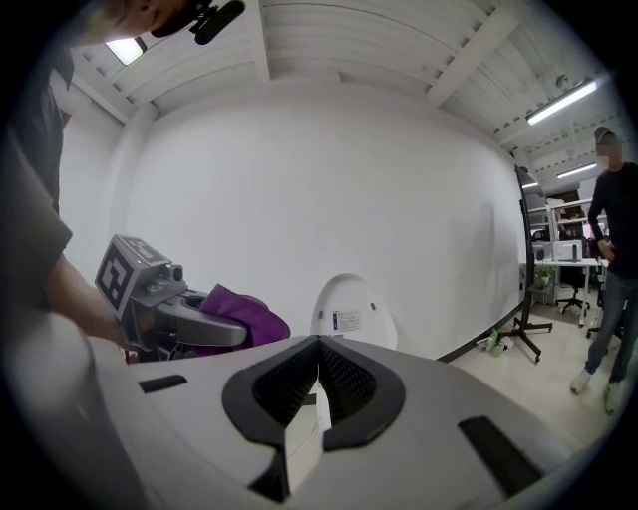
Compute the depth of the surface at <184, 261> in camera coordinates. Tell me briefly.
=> I'd estimate 0.735 m.
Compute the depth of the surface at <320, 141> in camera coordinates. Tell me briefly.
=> I'd estimate 0.888 m.
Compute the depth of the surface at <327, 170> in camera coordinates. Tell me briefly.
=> I'd estimate 0.886 m.
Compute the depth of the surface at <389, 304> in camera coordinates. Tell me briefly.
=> I'd estimate 0.906 m.
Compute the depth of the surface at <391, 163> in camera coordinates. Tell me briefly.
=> I'd estimate 0.950 m.
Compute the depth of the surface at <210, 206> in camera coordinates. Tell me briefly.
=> I'd estimate 0.773 m.
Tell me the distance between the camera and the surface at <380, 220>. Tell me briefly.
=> The surface at <380, 220> sits about 0.917 m away.
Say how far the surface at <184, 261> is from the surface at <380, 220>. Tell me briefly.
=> Estimated: 1.251 m.
